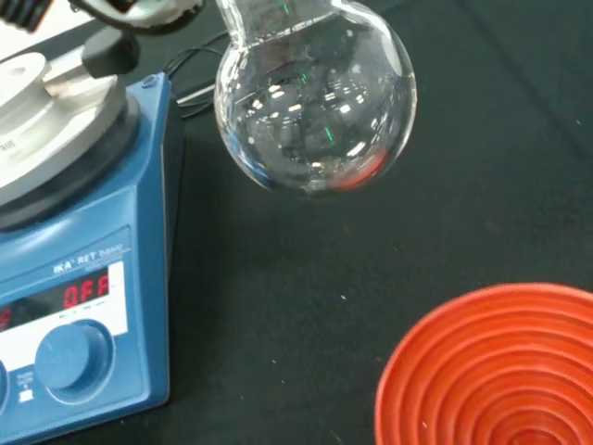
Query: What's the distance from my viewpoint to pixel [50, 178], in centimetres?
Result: Roughly 33.3 centimetres.
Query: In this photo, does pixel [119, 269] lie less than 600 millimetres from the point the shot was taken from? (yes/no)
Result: yes
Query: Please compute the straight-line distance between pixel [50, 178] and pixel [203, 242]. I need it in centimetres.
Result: Somewhere around 9.9 centimetres.
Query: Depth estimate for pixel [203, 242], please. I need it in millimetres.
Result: Pixel [203, 242] sits about 375 millimetres away.
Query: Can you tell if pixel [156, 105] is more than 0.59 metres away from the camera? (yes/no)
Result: no
